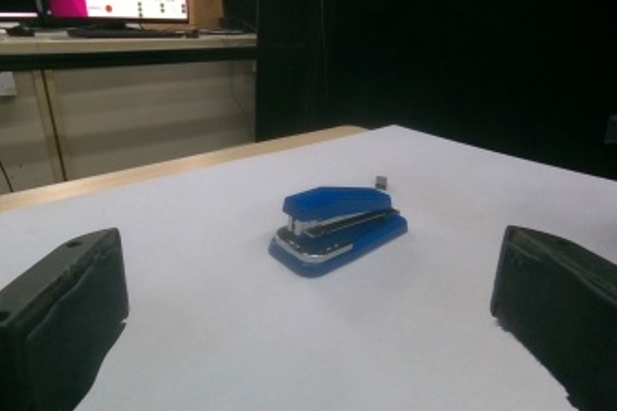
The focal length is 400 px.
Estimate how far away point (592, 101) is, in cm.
73.2
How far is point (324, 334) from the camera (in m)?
0.252
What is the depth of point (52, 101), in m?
1.352
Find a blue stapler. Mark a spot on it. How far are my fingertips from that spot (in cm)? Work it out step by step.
Where the fingertips would meet: pixel (302, 245), depth ≈ 11.4 cm
Blue stapler: pixel (344, 219), depth ≈ 33.3 cm
Forward = object depth - fingertip depth = 33.3 - 11.4 = 21.9 cm
Right of the fingertips ≈ 5.4 cm
Down from the fingertips ≈ -0.7 cm
Total distance = √(forward² + right² + down²) = √(21.9² + 5.4² + (-0.7)²) = 22.6 cm
